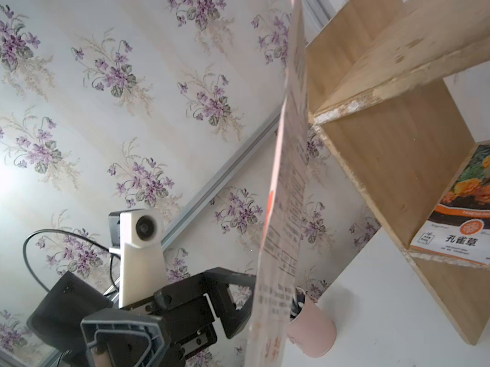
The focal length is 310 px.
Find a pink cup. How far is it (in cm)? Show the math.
Location: (312, 334)
Edges: (299, 349), (326, 313)
Apparent span = sqrt((326 - 299)^2 + (349 - 313)^2) = 45 px
Physical span: about 9.2 cm
Distance = focal length * physical span / apparent span = 310 * 9.2 / 45 = 63.4 cm
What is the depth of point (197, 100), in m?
0.693
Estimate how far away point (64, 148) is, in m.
0.636
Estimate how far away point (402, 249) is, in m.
0.406
